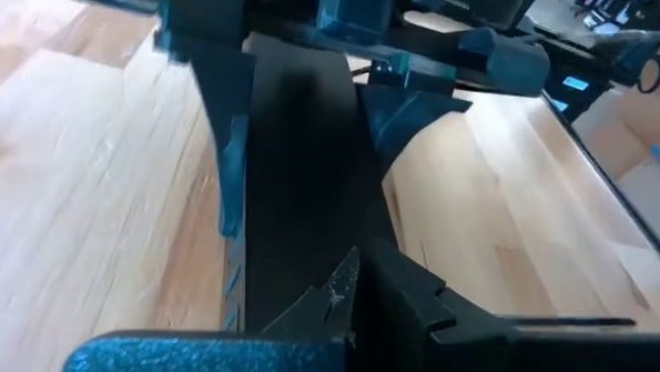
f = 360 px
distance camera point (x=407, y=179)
9.1in
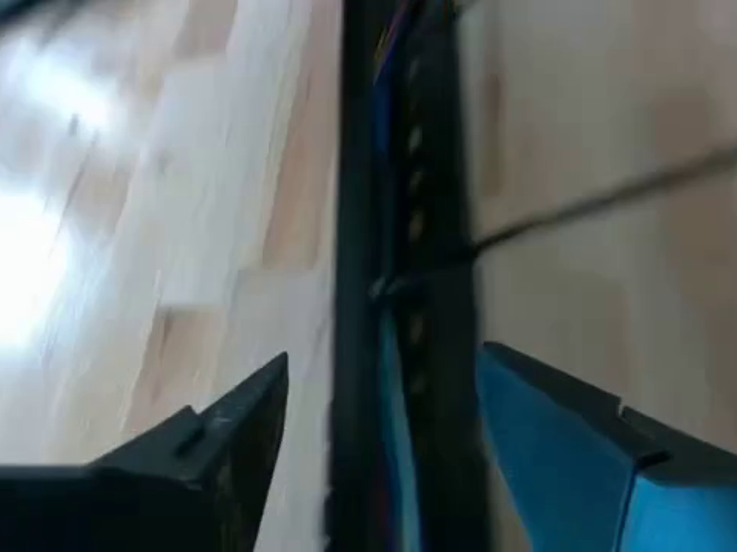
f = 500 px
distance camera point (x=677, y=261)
7.9in
